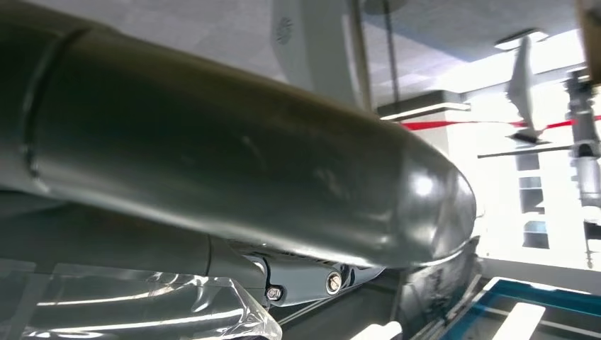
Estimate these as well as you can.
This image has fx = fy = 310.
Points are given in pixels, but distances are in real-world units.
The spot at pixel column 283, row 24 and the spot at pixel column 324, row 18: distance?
around 0.16 meters

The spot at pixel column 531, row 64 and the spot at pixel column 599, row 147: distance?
around 2.08 meters

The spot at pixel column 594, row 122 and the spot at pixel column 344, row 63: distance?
around 1.30 meters

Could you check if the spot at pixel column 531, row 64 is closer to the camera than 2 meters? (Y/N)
N

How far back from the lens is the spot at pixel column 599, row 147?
around 1.43 meters

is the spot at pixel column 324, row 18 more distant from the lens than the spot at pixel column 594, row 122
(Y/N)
N

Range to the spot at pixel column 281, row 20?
around 1.15 meters

